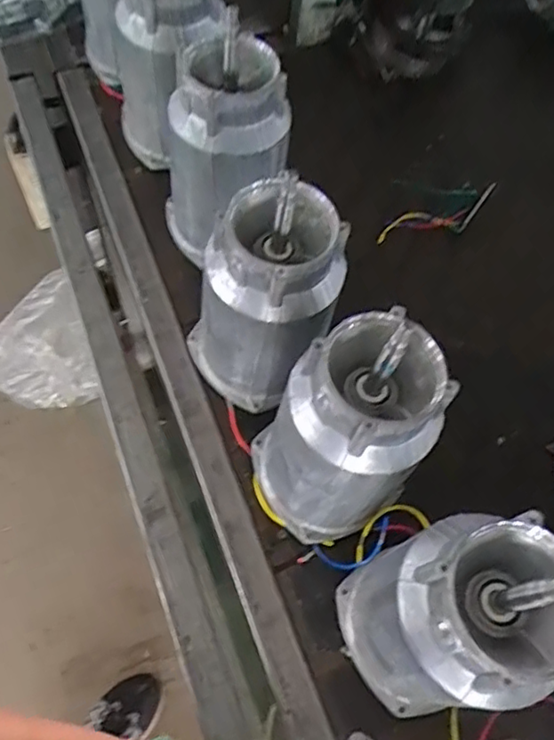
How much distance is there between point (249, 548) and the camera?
1.829 feet

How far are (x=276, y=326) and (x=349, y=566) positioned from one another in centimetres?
23.5

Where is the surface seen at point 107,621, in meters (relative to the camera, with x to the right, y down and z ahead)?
(-0.356, 0.525, 1.266)

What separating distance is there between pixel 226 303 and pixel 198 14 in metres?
0.319

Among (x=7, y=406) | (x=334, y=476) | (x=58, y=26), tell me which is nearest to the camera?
(x=334, y=476)

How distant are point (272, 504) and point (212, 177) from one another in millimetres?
325

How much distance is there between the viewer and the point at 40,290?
128.0 cm

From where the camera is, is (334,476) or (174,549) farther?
(174,549)

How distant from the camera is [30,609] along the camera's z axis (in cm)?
126.8

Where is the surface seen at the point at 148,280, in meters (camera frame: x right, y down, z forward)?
(-0.150, -0.105, 0.703)

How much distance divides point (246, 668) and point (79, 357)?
2.477 feet

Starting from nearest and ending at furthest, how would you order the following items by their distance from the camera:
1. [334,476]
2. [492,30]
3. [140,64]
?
[334,476] → [140,64] → [492,30]

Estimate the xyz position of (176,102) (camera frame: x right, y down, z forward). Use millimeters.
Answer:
(-97, -258, 583)

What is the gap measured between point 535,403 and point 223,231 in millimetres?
435

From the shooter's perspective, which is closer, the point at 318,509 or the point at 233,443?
the point at 318,509

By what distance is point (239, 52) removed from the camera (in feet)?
1.803

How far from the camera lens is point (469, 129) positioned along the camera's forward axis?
86.5 centimetres

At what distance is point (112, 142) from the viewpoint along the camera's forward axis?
0.797 m

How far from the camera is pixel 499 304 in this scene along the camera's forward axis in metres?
0.709

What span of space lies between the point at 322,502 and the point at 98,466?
3.580 ft

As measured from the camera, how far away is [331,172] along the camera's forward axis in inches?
29.38

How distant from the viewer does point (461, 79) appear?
0.895 meters

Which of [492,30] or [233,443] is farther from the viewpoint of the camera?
[492,30]
